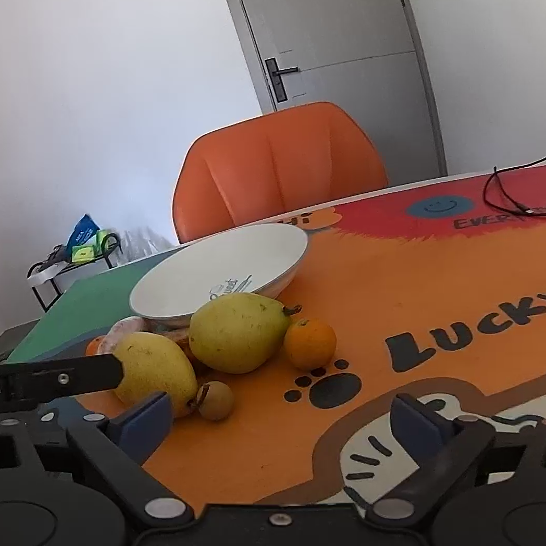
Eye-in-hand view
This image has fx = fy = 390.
Could you tell me whether the yellow fruit at column 236, row 332 would fit into a gap 3 cm wide?

No

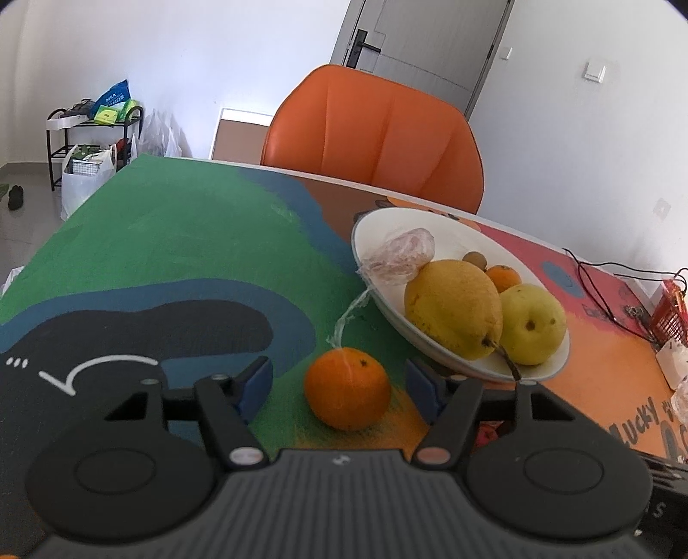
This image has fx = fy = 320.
Could you tell me whether the small orange at column 347, row 389 would fit into a gap 10 cm wide?

Yes

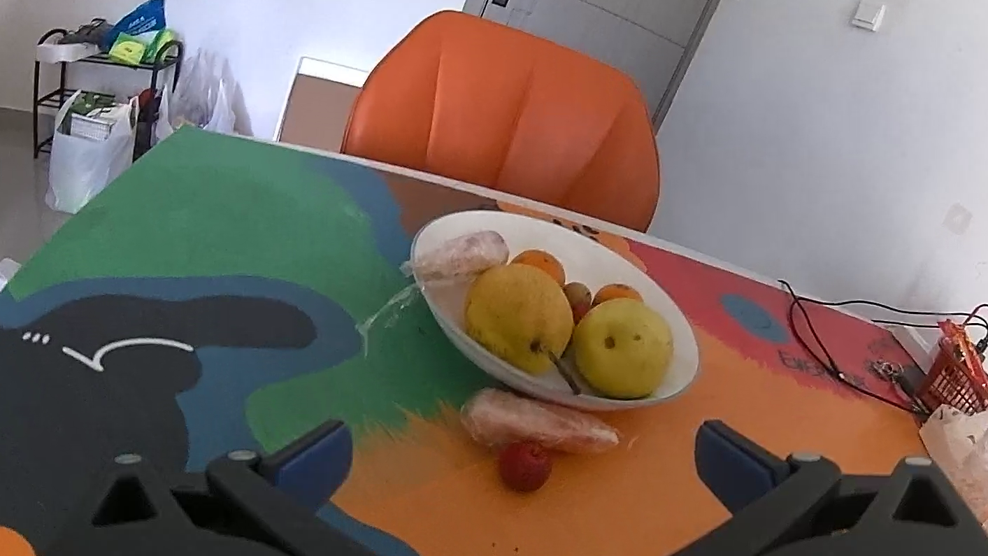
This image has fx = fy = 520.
Could you tell me whether the small red fruit at column 526, row 464 would fit into a gap 1.1 cm wide?

No

